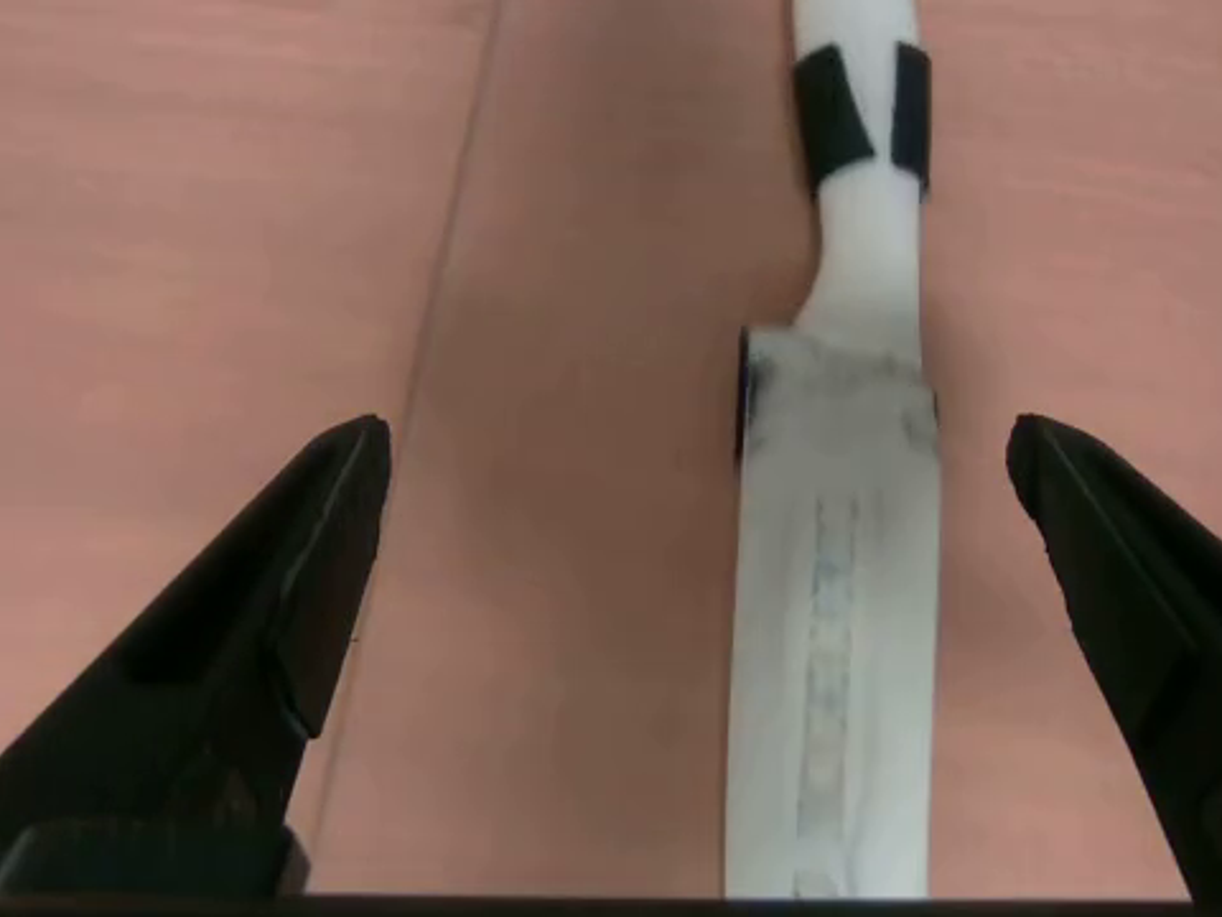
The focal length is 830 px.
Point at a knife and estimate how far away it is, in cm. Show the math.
Position in the image: (838, 561)
Endpoints: (742, 446), (940, 453)
Span in pixels = sqrt((940 - 742)^2 + (453 - 446)^2) = 198 px
Actual span ≈ 4.9 cm
Distance = focal length * actual span / span in pixels = 830 * 4.9 / 198 = 20.5 cm
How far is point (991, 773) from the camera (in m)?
0.19
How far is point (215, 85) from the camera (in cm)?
23.8
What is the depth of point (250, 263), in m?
0.23
